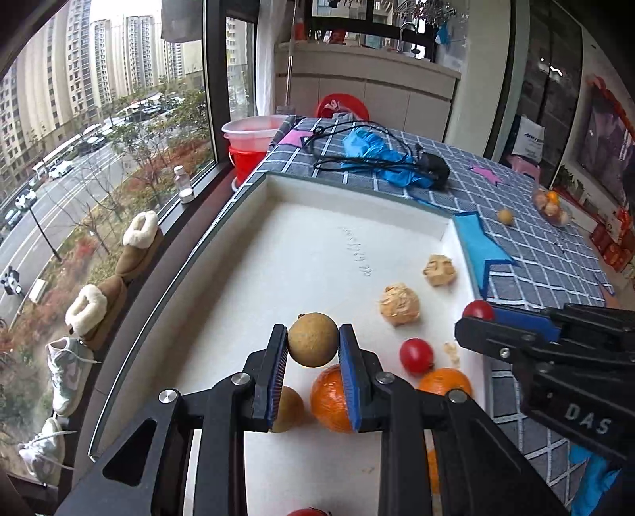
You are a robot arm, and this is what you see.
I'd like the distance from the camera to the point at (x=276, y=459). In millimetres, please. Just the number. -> 105
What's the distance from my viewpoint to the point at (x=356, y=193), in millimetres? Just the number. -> 236
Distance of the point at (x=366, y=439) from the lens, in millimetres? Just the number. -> 114
